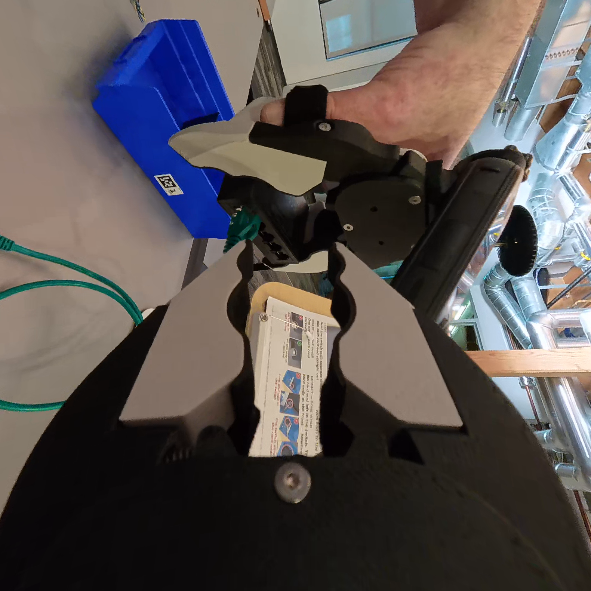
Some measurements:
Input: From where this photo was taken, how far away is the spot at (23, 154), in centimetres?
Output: Roughly 28.4 centimetres from the viewpoint.
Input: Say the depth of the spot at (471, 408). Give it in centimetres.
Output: About 6.8 centimetres from the camera.
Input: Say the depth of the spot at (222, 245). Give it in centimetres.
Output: Approximately 70.4 centimetres.
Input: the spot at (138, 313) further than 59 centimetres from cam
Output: No
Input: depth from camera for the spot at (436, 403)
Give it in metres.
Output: It's 0.069 metres away.
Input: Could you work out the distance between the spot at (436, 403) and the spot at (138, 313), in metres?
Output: About 0.384 metres apart.
